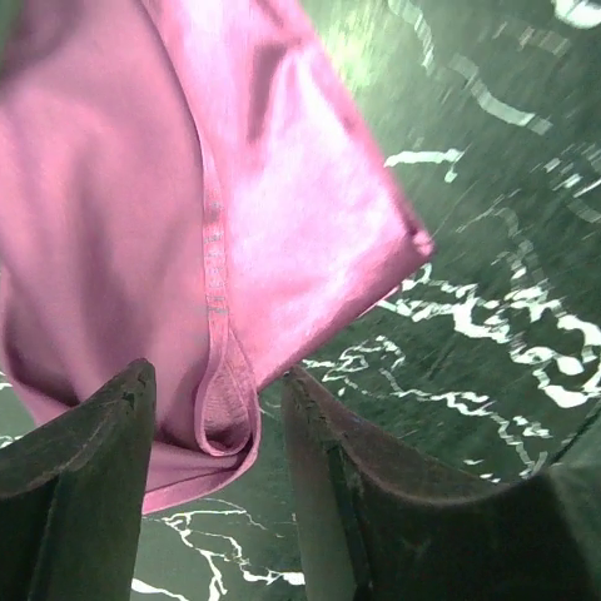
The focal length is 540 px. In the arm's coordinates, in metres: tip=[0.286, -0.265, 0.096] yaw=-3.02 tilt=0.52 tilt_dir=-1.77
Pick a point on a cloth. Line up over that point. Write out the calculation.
Cloth: at (205, 231)
Where the gripper would land: (185, 281)
Offset right in the picture ≈ 0.009 m
Offset up in the picture ≈ 0.020 m
Picture right, in the arm's axes = (cos(yaw), sin(yaw)) = (cos(-3.02), sin(-3.02)) = (-0.993, -0.121)
Picture up, in the arm's axes = (-sin(yaw), cos(yaw)) = (0.121, -0.993)
Move = offset right * picture right + offset up * picture up = 0.009 * (-0.993, -0.121) + 0.020 * (0.121, -0.993) = (-0.007, -0.021) m
Goal = tip + move = (0.286, -0.265) + (-0.007, -0.021) = (0.279, -0.286) m
Length of the move = sqrt((-0.007)^2 + (-0.021)^2) = 0.022 m
Lined up already (within 0.02 m)? 0.022 >= 0.02, so no
